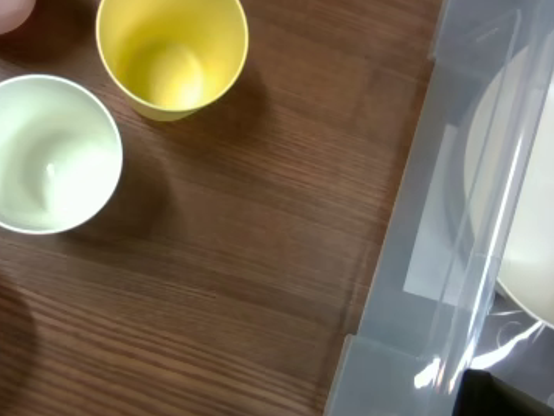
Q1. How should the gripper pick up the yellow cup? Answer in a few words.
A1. Grip its rim gently

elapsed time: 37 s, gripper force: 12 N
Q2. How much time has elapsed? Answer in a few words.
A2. 37 s

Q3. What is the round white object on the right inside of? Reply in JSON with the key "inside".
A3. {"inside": "clear plastic container"}

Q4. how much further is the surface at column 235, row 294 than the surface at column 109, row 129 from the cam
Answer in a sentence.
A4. Along the depth axis, the surface at column 235, row 294 lies beyond the surface at column 109, row 129 by 89 mm.

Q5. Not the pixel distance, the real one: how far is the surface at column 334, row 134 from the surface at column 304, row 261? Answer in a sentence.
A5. A string stretched from the surface at column 334, row 134 to the surface at column 304, row 261 would measure 91 mm.

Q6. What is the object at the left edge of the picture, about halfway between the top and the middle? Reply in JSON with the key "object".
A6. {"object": "pale green cup"}

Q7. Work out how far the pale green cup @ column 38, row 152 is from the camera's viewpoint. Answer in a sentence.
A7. In camera coordinates, the pale green cup @ column 38, row 152 has a depth of 300 mm.

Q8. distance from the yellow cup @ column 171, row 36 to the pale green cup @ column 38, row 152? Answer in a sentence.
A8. Between the yellow cup @ column 171, row 36 and the pale green cup @ column 38, row 152, the distance is 113 mm.

